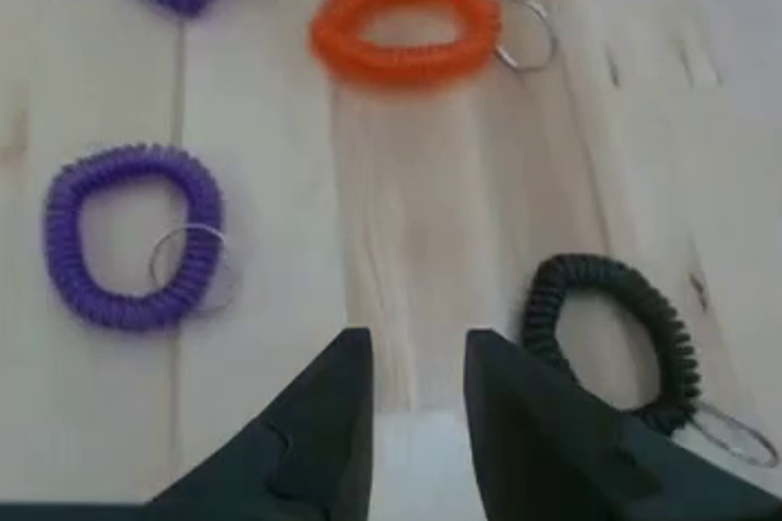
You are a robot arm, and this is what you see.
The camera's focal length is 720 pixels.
fingertip-to-black keychain at pixel (616, 338) distance (cm): 10.7
